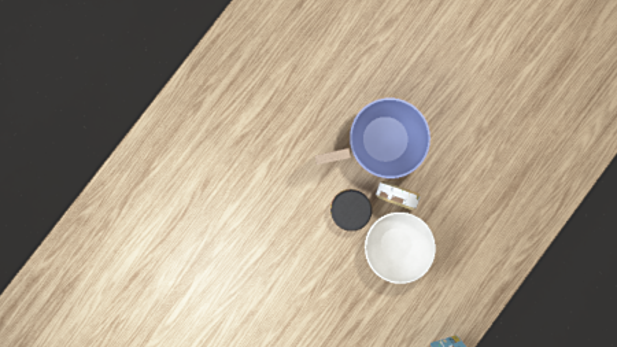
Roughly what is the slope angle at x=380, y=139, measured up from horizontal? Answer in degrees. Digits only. 0
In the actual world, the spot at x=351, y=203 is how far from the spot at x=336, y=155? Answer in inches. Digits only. 5.4
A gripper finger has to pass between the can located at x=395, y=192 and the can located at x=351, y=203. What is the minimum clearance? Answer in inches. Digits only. 0.7
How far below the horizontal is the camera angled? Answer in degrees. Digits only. 89
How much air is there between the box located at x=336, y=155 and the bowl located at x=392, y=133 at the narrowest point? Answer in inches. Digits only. 0.3
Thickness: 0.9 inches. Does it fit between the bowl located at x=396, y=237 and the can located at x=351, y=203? No.
